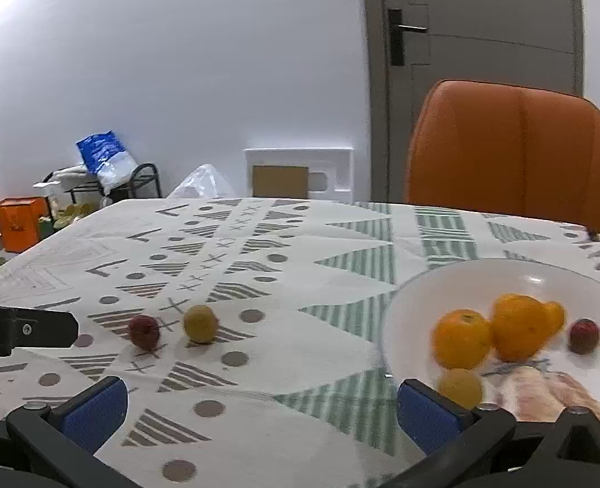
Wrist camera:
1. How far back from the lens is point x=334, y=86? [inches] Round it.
roughly 64 in
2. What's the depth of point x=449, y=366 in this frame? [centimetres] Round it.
roughly 24 cm
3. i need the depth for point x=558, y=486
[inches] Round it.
roughly 2 in
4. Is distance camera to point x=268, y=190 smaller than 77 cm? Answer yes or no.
no
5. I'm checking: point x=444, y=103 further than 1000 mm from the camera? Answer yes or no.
no
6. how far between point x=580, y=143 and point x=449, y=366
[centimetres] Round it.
roughly 66 cm
